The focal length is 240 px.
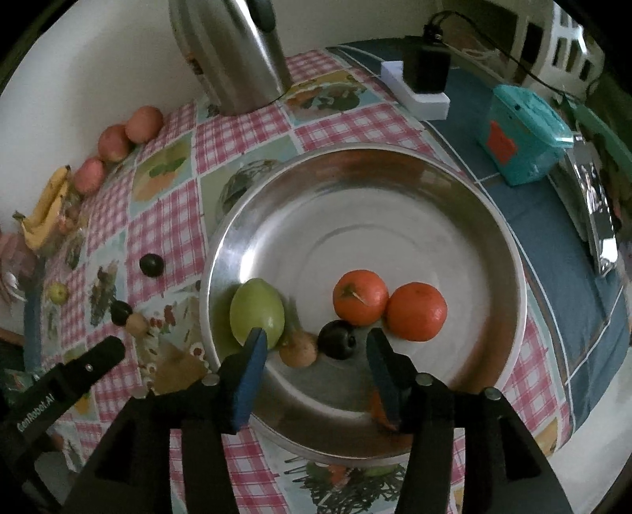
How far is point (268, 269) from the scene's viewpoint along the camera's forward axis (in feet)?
0.628

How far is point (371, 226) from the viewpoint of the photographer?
0.619 feet

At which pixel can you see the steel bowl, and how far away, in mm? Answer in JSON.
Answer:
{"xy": [356, 158], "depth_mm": 181}

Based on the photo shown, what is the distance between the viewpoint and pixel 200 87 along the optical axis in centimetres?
31.5

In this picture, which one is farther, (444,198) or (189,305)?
(189,305)

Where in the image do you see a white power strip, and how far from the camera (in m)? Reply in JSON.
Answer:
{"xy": [415, 95], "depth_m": 0.198}

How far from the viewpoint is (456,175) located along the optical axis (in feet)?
0.504

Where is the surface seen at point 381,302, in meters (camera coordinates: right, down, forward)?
(0.040, 0.019, 0.142)

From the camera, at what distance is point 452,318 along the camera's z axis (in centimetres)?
15.5

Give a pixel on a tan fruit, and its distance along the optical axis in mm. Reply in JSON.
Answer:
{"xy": [299, 350], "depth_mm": 149}

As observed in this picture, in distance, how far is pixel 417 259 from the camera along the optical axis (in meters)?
0.175

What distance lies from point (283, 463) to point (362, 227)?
19.9cm

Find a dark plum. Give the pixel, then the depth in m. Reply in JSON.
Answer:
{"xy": [337, 340], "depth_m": 0.147}

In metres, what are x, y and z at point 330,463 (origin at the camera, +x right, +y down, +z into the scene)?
(0.010, 0.116, 0.113)

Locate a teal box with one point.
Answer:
(521, 135)

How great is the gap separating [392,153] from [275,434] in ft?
0.718

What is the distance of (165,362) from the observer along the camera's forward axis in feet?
0.609

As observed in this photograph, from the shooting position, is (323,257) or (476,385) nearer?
(476,385)

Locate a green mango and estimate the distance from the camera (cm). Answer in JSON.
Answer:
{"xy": [257, 310], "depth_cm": 15.1}

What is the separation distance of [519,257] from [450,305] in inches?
2.57

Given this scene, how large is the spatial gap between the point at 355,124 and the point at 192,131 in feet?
0.781

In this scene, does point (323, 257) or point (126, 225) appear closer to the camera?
point (323, 257)

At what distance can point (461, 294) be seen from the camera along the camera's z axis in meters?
0.158
